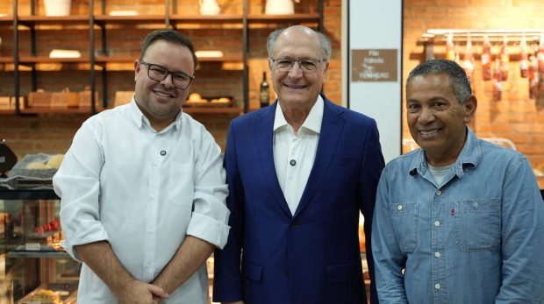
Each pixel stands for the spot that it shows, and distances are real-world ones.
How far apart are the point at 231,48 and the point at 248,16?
532 mm

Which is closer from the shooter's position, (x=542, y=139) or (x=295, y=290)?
(x=295, y=290)

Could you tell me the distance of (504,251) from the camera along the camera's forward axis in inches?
56.8

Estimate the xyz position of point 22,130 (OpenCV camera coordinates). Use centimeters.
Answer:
(-265, -22, 527)

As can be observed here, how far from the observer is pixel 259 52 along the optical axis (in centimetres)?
516

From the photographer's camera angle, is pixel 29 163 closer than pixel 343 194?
No

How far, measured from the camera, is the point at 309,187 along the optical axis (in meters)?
1.78

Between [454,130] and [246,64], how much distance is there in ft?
11.1

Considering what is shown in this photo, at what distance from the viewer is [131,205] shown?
175cm

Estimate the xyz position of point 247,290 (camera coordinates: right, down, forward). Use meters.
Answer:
(-0.09, 0.52, 1.88)

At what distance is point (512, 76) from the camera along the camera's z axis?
518 cm

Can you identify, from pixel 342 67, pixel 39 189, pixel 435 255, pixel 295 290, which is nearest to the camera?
pixel 435 255

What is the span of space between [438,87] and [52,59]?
4315mm

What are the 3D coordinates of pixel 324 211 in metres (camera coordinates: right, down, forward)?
(0.19, 0.21, 1.78)

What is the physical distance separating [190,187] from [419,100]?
854 mm

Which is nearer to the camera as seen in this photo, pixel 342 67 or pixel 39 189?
pixel 39 189

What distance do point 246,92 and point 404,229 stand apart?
3.34m

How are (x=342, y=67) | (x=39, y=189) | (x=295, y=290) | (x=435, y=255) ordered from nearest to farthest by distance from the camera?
(x=435, y=255) < (x=295, y=290) < (x=39, y=189) < (x=342, y=67)

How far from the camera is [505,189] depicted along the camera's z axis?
4.75 feet

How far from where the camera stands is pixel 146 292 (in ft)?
5.49

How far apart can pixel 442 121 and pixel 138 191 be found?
1.05 metres

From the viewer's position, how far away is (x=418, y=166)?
161 cm

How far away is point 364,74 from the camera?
13.3 ft
